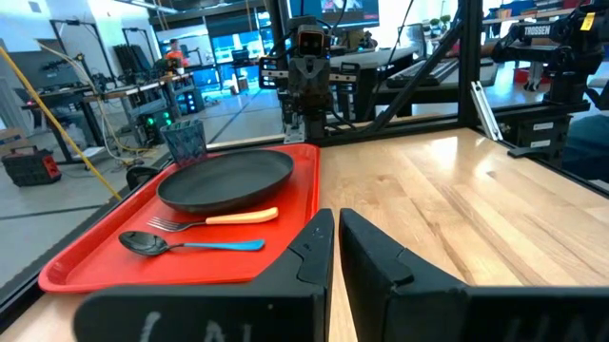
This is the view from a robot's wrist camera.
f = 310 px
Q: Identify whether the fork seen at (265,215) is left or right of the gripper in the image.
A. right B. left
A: B. left
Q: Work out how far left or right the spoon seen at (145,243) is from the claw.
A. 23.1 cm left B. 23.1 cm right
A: A. 23.1 cm left
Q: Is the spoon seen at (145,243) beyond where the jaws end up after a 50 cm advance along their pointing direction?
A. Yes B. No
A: B. No
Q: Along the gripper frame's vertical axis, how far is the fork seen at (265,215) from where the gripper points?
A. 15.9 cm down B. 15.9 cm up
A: A. 15.9 cm down
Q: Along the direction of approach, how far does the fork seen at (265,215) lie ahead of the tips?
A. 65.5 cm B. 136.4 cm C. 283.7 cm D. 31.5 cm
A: D. 31.5 cm
